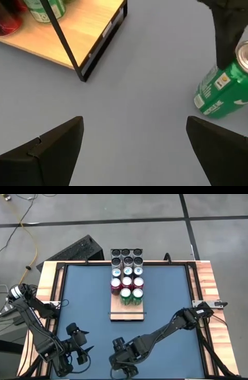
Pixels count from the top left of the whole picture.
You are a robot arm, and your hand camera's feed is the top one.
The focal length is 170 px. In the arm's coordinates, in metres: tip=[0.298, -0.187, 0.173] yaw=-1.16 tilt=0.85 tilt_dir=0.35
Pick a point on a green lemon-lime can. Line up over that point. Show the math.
Green lemon-lime can: pixel (234, 82)
Spot straight below the gripper: (119, 159)
Offset right in the picture ≈ 0.123 m
Offset up in the picture ≈ 0.064 m
Picture right, in the arm's axes = (cos(yaw), sin(yaw)) = (cos(-1.16), sin(-1.16)) = (0.399, -0.917)
Picture up, in the arm's axes = (-sin(yaw), cos(yaw)) = (0.917, 0.399)
Move = offset right · picture right + offset up · picture up = 0.123 · (0.399, -0.917) + 0.064 · (0.917, 0.399) = (0.108, -0.087) m
New position = tip + move = (0.298, -0.187) + (0.108, -0.087) = (0.406, -0.274) m
Distance to move = √(0.108² + (-0.087)²) = 0.139 m
Lined up before moving (within 0.02 m)? 0.139 ≥ 0.02, so no
